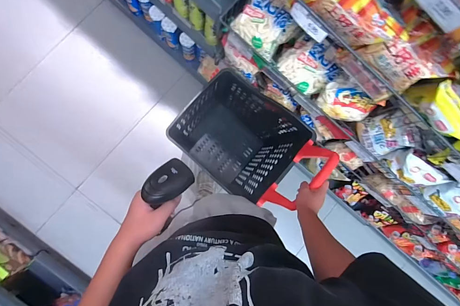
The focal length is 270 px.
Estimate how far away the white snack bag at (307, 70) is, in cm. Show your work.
Opposite edges: (286, 48), (323, 87)
Actual span ≈ 17.3 cm
Span in pixels = √((323 - 286)² + (87 - 48)²) = 54 px
Depth = focal length · actual span / span in pixels = 270 · 17.3 / 54 = 86.5 cm
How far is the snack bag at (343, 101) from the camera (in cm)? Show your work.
Opposite edges: (325, 86), (365, 117)
Actual span ≈ 16.7 cm
Span in pixels = √((365 - 325)² + (117 - 86)²) = 51 px
Depth = focal length · actual span / span in pixels = 270 · 16.7 / 51 = 88.4 cm
